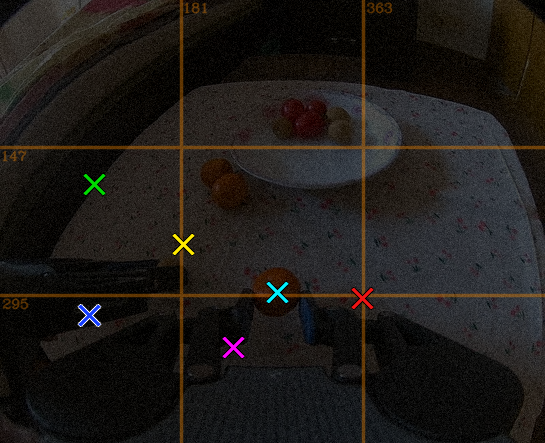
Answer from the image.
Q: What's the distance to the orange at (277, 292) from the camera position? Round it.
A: I'd estimate 13 cm.
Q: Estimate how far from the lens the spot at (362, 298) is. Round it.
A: Its depth is about 18 cm.
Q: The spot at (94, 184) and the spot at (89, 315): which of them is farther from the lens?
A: The spot at (94, 184), it's more distant.
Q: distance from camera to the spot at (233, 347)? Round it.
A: Close to 17 cm.
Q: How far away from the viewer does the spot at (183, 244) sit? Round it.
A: The depth is 23 cm.
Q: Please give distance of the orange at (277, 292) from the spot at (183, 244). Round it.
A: Roughly 14 cm.
